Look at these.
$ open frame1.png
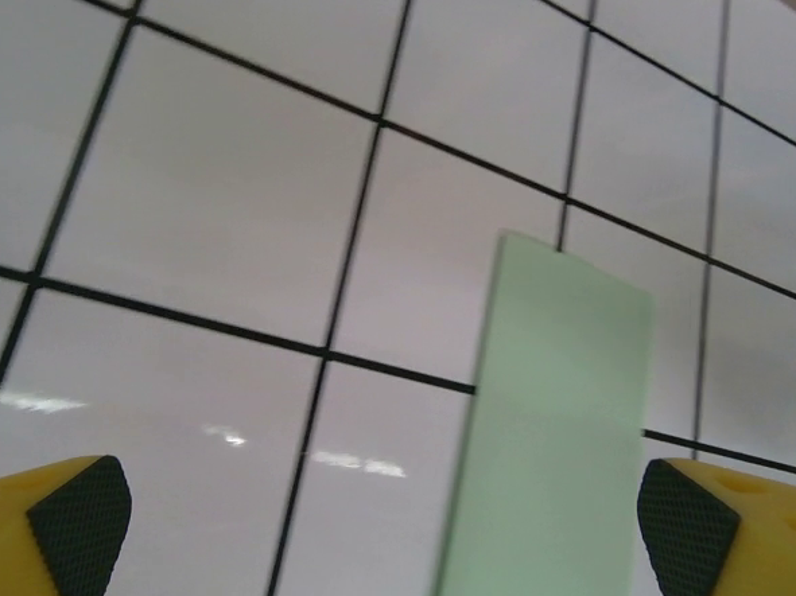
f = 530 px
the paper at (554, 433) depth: 24 cm.
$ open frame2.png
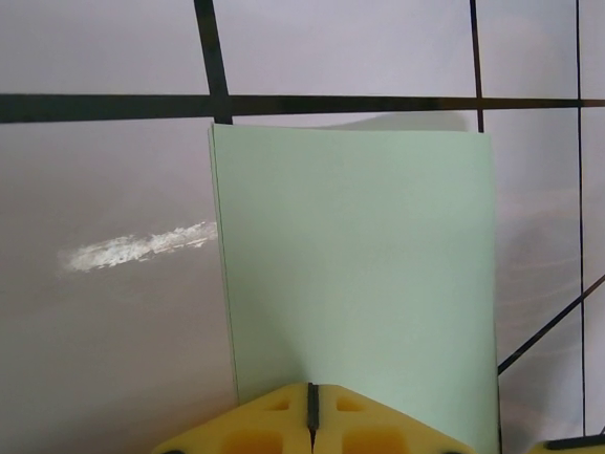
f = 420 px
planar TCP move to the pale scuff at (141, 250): 3 cm left, 4 cm up.
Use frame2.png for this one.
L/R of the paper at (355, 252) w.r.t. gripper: Right.
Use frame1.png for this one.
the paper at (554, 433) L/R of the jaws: Right.
